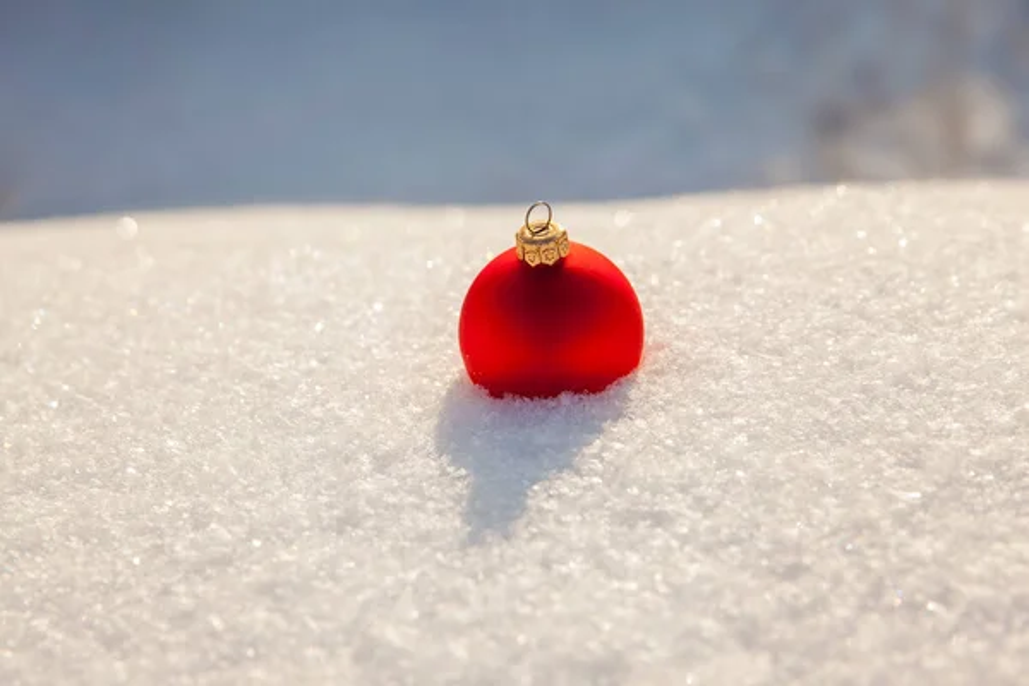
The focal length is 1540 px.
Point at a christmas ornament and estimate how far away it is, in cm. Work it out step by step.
Location: (549, 318)
Edge pixels: (460, 323), (642, 312)
Size in the image = √((642 - 460)² + (323 - 312)²) = 182 px
Physical size ≈ 6.1 cm
Depth = focal length × physical size / size in the image = 1540 × 6.1 / 182 = 51.6 cm
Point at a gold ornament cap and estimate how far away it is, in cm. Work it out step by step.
Location: (541, 239)
Edge pixels: (537, 203), (546, 264)
Size in the image = √((546 - 537)² + (264 - 203)²) = 62 px
Physical size ≈ 2.1 cm
Depth = focal length × physical size / size in the image = 1540 × 2.1 / 62 = 52.2 cm
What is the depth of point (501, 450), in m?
0.508
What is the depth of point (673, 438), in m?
0.508
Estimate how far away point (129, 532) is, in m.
0.494
